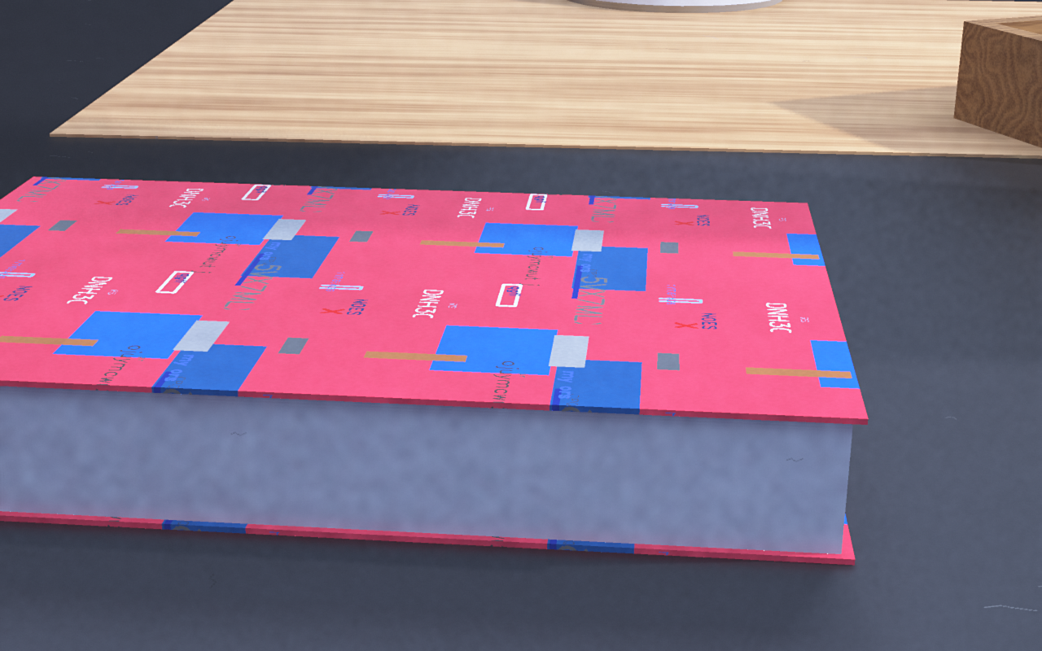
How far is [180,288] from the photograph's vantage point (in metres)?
0.301

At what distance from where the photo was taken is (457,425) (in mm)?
256

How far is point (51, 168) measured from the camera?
480 millimetres

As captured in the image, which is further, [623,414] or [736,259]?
[736,259]

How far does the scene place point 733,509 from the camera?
10.09 inches

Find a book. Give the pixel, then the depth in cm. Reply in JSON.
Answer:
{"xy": [425, 368], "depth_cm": 26.5}

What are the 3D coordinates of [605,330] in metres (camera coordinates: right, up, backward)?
(0.015, -0.001, -0.282)

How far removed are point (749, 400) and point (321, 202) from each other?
0.448 feet

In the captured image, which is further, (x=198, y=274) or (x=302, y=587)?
(x=198, y=274)

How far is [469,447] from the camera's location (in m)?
0.257

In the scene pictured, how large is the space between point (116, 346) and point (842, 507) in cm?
12.3

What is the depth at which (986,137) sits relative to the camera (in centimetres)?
52.6

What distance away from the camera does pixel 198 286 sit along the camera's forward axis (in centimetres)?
30.2

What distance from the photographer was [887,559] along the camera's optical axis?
0.258 m

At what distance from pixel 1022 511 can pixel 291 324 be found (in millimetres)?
130

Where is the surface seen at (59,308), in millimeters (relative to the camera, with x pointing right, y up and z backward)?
(-83, 3, -290)

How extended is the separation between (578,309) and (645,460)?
46 mm

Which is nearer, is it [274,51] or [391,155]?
[391,155]
